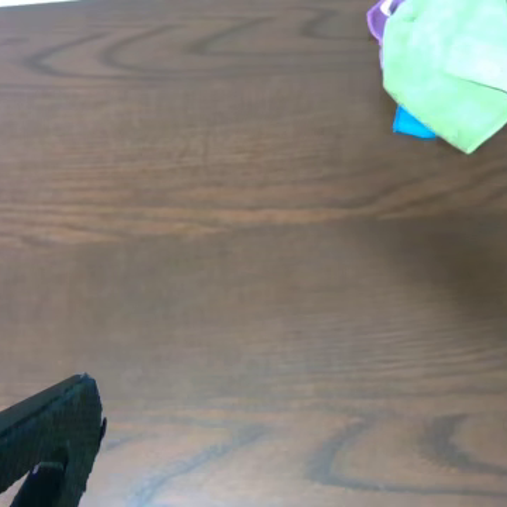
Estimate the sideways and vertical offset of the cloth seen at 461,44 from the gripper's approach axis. 135 millimeters right / 71 millimeters up
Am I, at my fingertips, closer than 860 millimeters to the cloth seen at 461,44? yep
